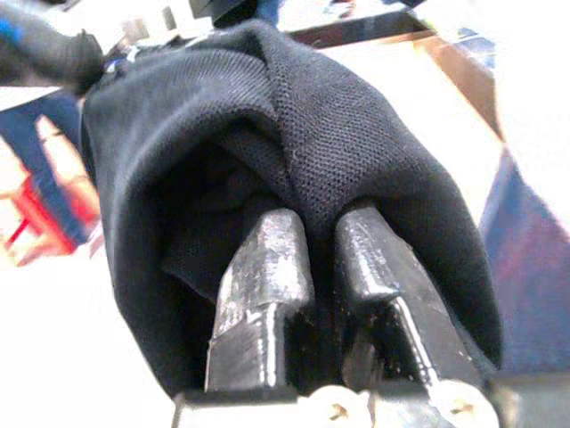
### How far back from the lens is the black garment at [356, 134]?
It's 8.0 cm away.

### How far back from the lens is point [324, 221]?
It's 7.5 cm away.

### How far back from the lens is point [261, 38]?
It's 9.5 cm away.

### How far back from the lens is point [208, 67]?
It's 8.9 cm away.

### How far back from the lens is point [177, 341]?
It's 10.6 cm away.

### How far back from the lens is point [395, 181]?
It's 7.9 cm away.

